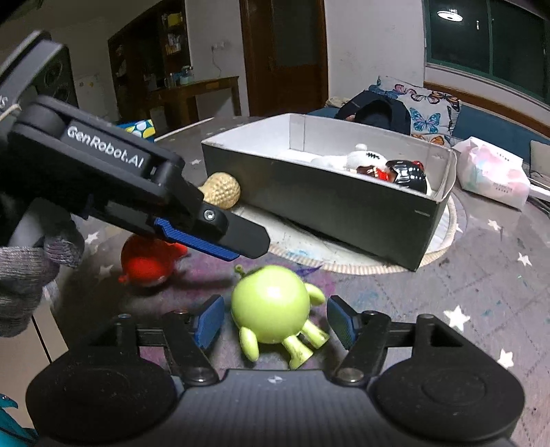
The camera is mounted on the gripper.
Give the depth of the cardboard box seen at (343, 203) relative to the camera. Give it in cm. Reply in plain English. From where the picture was taken, the cardboard box seen at (343, 203) is about 21.6 cm away.
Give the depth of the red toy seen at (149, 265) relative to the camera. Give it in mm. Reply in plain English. The depth of the red toy seen at (149, 265) is 184 mm.
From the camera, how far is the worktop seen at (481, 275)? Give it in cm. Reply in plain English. Relative to the camera, the worktop seen at (481, 275) sits at a depth of 18.7 cm.
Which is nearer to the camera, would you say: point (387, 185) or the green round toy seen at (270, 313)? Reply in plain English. Point (387, 185) and the green round toy seen at (270, 313) differ in depth, and the closer of them is the green round toy seen at (270, 313).
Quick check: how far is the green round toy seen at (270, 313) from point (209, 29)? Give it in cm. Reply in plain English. The segment joining the green round toy seen at (270, 313) and point (209, 29) has a length of 308.7 cm.
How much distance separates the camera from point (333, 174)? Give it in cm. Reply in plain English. From where the picture was taken, point (333, 174) is about 20.6 cm away.
